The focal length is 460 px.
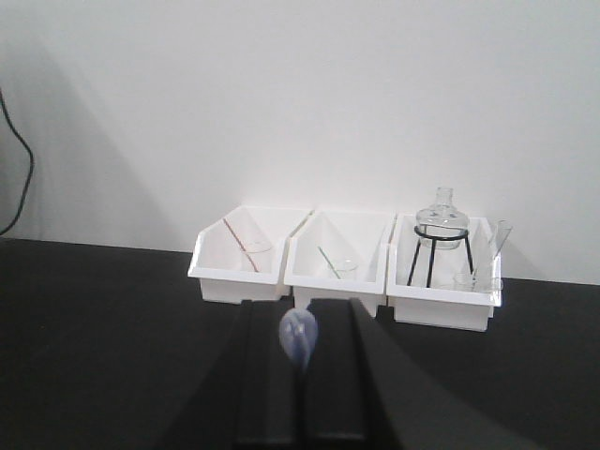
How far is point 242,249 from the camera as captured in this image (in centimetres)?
79.2

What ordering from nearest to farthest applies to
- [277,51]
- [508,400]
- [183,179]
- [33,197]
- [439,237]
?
1. [508,400]
2. [439,237]
3. [277,51]
4. [183,179]
5. [33,197]

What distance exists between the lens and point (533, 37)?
72.3 centimetres

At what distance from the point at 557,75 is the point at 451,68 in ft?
0.523

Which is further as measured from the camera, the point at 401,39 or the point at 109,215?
the point at 109,215

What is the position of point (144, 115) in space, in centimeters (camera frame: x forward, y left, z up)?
(93.2, 31.0, 19.3)

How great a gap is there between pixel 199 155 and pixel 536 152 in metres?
0.611

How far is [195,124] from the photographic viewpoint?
2.980ft

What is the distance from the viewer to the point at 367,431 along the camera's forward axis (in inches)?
3.01

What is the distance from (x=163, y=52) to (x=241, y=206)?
33.1 cm

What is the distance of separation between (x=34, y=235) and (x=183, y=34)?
0.591 metres

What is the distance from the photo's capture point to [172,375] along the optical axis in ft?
1.839

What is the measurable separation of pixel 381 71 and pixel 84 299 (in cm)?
62.9

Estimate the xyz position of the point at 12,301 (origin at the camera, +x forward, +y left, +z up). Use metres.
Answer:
(0.766, 0.471, -0.148)

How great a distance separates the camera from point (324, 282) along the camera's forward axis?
673mm

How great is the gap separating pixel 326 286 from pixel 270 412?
0.598 m

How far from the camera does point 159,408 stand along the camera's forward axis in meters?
0.504

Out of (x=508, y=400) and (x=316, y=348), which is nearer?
(x=316, y=348)

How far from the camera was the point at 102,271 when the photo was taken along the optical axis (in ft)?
2.918

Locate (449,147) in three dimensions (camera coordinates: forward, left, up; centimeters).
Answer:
(79.5, -25.9, 11.0)

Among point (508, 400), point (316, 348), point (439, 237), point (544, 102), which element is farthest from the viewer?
point (544, 102)

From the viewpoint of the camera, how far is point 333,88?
2.697ft

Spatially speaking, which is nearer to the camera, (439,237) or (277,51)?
(439,237)
